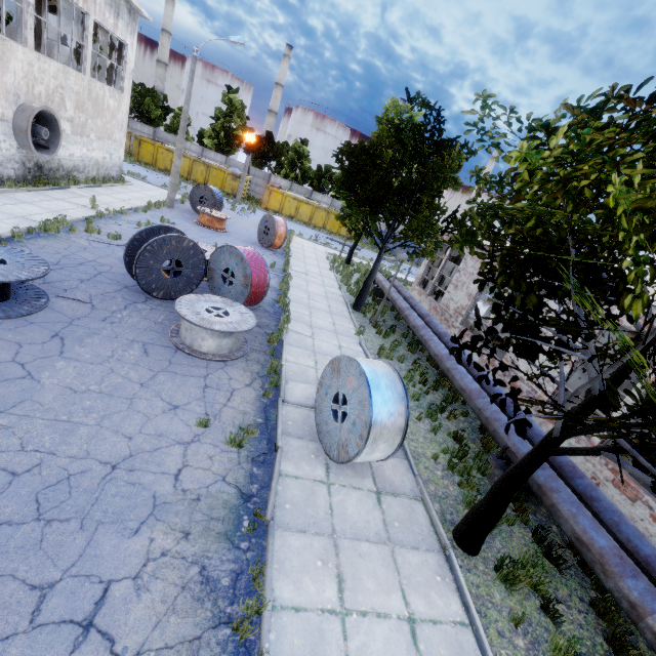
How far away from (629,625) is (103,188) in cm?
2729

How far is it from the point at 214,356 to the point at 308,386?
2.51 m

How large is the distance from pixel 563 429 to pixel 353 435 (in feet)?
10.8

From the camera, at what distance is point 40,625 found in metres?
3.25

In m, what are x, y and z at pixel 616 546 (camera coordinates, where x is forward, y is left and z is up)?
(5.36, -4.71, -3.58)

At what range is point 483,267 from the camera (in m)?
3.89

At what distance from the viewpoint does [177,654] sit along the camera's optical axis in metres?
3.41

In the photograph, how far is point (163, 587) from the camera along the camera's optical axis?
3.86 m

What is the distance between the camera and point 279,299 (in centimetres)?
1317

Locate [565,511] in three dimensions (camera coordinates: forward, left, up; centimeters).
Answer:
(601, -435, -337)

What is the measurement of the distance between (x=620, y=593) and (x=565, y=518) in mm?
1168

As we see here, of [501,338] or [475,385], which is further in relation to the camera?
[501,338]

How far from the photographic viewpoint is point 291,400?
7.89 m

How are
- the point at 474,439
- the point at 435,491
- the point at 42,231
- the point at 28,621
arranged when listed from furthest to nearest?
the point at 42,231, the point at 474,439, the point at 435,491, the point at 28,621

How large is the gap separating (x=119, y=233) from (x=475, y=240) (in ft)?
48.9

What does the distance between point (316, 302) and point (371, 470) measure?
30.6 feet

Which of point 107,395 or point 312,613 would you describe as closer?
point 312,613

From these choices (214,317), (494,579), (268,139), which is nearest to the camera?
(494,579)

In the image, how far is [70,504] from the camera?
4.27 meters

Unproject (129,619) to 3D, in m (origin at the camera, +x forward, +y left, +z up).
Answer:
(3.52, 2.13, -3.13)

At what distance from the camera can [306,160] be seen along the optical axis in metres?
45.0

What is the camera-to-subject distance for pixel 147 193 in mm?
23125

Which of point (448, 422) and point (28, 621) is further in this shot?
point (448, 422)
